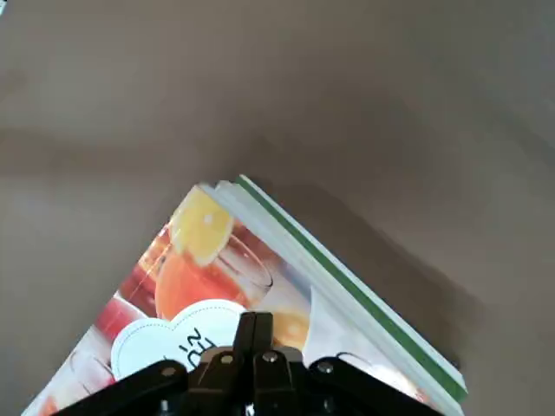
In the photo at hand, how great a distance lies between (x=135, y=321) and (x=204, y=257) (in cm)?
5.3

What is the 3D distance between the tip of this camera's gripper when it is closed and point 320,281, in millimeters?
36

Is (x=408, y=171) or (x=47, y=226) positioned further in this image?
(x=47, y=226)

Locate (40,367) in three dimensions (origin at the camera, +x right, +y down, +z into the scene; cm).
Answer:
(-18.8, 12.5, 26.3)

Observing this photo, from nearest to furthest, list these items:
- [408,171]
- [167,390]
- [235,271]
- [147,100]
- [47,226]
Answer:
[167,390]
[235,271]
[408,171]
[147,100]
[47,226]

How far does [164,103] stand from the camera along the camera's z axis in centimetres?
22.9

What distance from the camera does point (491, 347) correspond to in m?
0.180

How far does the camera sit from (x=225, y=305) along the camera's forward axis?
0.529 ft

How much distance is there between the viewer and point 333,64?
199mm

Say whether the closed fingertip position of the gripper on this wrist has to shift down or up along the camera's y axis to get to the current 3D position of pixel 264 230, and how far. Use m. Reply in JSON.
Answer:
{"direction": "up", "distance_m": 0.044}

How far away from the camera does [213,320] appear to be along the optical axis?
0.163m

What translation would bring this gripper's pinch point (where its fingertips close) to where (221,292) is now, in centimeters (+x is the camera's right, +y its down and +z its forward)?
(-1.9, -1.5, 0.6)

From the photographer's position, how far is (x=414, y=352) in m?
0.175

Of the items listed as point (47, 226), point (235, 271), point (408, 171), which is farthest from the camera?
point (47, 226)

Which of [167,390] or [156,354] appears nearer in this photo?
[167,390]

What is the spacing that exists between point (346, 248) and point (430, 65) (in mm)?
113

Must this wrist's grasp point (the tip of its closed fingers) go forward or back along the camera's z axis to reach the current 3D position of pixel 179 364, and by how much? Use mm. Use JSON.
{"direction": "back", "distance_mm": 49}

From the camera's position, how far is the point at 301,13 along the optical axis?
0.665 feet

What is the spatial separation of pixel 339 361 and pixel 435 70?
0.163m

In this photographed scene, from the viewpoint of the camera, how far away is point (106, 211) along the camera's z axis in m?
0.244

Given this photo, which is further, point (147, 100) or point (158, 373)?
point (147, 100)

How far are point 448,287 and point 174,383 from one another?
6.02 inches

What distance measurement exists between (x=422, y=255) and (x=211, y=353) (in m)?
0.129

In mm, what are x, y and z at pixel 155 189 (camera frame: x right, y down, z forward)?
(-85, -14, 232)

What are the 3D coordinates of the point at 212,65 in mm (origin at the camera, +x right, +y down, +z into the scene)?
(-44, -94, 219)

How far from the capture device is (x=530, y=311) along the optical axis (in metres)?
0.175

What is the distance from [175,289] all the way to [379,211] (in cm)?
11.9
